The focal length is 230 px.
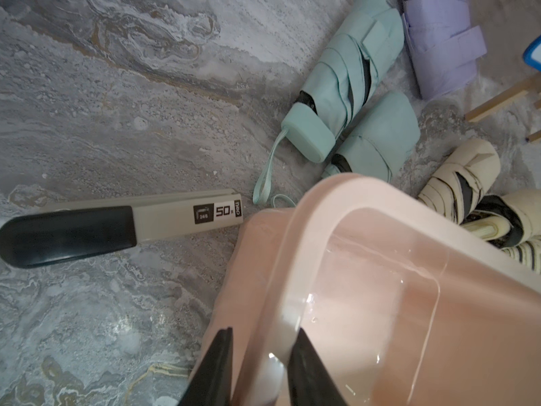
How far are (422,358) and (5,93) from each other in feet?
1.419

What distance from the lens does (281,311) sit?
77mm

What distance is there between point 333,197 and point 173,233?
0.116 m

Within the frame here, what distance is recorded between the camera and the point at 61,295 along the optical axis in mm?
166

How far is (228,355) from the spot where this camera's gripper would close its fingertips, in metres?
0.019

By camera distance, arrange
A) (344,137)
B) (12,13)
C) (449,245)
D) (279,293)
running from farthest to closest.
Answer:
(344,137) → (12,13) → (449,245) → (279,293)

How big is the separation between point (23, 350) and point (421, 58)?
463 millimetres

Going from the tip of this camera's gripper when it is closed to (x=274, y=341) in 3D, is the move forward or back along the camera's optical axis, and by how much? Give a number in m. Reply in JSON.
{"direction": "back", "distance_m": 0.018}

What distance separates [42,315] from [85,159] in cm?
11.5

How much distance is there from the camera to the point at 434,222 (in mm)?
111

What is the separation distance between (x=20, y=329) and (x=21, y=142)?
128 millimetres

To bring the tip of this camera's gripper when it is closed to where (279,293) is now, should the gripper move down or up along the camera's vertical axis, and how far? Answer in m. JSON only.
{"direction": "up", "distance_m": 0.023}

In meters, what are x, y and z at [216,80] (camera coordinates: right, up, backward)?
(-0.049, 0.104, -0.205)

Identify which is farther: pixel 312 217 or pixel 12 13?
pixel 12 13

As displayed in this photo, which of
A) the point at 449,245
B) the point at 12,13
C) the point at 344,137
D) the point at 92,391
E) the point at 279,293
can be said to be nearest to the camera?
the point at 279,293

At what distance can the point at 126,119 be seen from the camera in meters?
0.179

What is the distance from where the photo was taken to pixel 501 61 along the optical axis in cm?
37.7

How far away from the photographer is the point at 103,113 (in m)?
0.172

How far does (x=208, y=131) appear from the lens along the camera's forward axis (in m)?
0.204

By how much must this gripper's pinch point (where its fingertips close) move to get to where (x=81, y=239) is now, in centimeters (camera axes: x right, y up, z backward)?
(-10.4, 3.3, -3.0)

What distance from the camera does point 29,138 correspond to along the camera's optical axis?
0.155 meters

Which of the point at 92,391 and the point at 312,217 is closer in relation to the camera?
the point at 312,217

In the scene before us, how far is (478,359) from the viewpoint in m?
0.221

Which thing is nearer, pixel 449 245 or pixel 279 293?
pixel 279 293

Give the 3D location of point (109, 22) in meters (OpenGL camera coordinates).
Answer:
(-0.124, 0.130, -0.172)

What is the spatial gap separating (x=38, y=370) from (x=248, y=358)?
20.1 cm

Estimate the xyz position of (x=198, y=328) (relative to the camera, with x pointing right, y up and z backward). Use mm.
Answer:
(-68, -110, -208)
